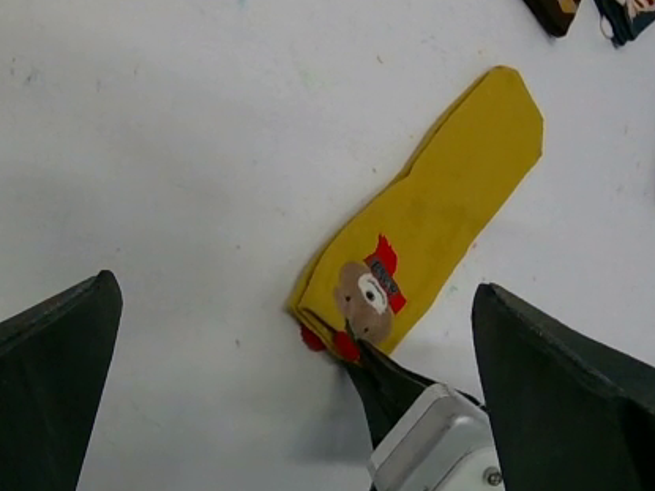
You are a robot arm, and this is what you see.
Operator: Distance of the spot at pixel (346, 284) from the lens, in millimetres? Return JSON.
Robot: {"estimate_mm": 360}
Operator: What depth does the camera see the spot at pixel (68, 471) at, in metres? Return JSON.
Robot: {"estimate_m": 0.122}
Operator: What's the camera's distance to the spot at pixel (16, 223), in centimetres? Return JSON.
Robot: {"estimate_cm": 26.9}
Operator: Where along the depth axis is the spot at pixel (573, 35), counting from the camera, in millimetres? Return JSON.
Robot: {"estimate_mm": 550}
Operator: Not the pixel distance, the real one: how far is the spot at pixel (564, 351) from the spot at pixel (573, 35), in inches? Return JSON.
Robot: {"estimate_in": 20.8}
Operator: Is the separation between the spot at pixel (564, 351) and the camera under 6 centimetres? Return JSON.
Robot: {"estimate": false}
